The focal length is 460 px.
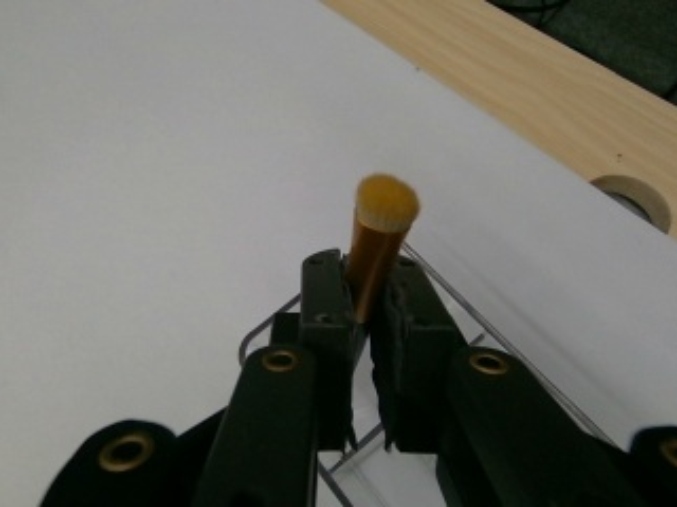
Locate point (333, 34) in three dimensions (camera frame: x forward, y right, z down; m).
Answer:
(0.323, -0.004, -0.154)

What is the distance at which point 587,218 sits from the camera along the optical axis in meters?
0.254

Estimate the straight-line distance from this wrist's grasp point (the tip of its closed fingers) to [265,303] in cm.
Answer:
14.0

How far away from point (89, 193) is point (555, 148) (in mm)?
300

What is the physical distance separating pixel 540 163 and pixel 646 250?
0.070m

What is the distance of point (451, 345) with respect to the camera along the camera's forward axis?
0.078m

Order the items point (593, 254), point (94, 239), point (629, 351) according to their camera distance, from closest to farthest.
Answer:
point (629, 351)
point (593, 254)
point (94, 239)

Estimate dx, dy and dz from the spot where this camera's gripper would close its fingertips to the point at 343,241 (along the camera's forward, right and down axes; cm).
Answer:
(14.4, 0.1, -1.3)

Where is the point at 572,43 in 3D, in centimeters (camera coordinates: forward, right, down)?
(124.4, 61.4, -55.5)

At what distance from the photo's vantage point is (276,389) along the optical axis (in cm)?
6.6

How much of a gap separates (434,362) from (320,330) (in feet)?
0.065

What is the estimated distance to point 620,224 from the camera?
0.823 ft

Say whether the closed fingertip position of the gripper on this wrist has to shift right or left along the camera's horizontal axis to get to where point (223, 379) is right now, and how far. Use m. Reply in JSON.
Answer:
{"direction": "left", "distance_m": 0.061}

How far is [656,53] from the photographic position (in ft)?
3.964

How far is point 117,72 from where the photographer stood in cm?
33.0

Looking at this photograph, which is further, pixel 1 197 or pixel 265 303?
pixel 1 197

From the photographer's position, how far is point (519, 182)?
26.6 centimetres

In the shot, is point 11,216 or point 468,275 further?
point 11,216

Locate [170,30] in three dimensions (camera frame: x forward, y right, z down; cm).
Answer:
(34.2, -12.9, -17.1)

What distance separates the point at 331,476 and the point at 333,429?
147 millimetres

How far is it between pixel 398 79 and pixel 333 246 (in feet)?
0.416

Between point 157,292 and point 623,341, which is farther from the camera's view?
point 157,292

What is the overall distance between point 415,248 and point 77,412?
0.198 meters

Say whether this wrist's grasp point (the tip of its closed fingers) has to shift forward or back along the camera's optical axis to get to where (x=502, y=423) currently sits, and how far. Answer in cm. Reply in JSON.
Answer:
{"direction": "back", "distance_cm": 5.3}

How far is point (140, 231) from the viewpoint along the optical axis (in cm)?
27.1

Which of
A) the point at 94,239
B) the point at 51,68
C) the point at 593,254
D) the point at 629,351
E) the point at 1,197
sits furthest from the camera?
the point at 51,68

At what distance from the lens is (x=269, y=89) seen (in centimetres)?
30.8
